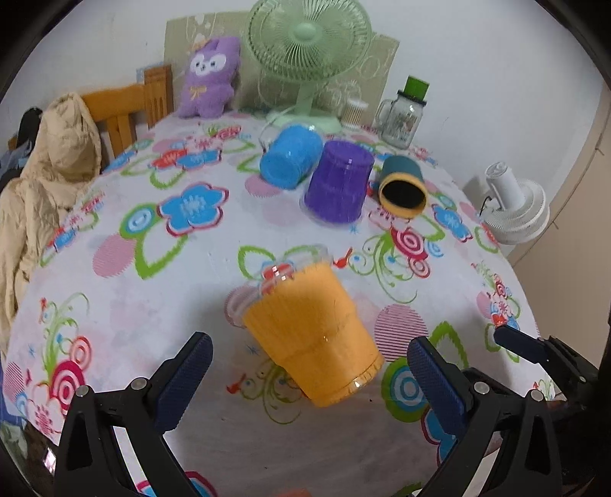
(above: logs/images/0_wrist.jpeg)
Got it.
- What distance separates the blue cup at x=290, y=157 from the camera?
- Roughly 24.6 cm.
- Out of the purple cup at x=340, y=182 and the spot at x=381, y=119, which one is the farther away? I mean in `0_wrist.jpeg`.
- The spot at x=381, y=119.
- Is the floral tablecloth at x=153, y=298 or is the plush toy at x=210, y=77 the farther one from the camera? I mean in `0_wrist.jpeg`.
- The plush toy.
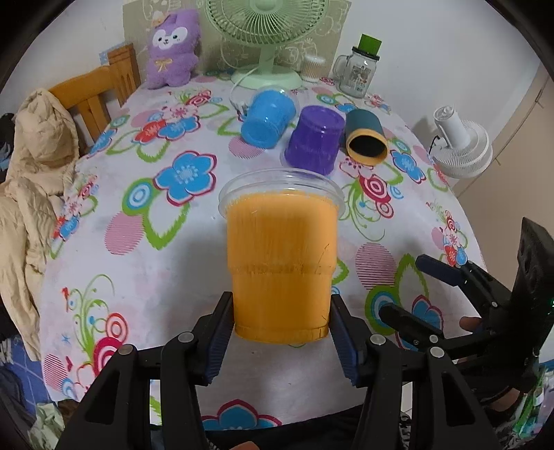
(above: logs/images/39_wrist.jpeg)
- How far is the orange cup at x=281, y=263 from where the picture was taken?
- Roughly 9.3 cm.
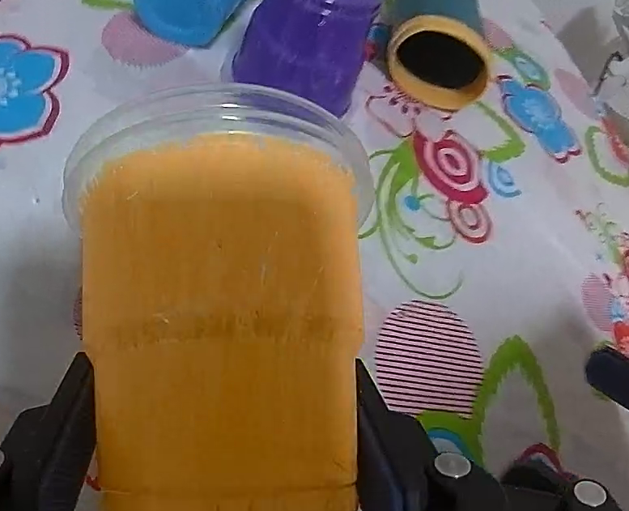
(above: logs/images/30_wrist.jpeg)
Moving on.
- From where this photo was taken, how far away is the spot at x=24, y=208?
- Roughly 18.7 cm.
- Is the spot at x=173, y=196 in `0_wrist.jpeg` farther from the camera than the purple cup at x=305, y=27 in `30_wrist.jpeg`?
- Yep.
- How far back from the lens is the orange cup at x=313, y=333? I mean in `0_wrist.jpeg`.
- Roughly 11.5 cm.
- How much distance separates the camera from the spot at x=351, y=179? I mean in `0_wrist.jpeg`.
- Roughly 21.3 cm.
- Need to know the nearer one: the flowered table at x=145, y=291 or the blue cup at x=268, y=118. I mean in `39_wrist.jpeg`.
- The flowered table.
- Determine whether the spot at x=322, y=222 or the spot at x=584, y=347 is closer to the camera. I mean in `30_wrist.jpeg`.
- The spot at x=322, y=222.
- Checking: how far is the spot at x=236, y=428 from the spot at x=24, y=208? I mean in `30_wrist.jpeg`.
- Roughly 16.3 cm.
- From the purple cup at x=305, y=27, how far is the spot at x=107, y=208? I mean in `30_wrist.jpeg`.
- Roughly 15.4 cm.
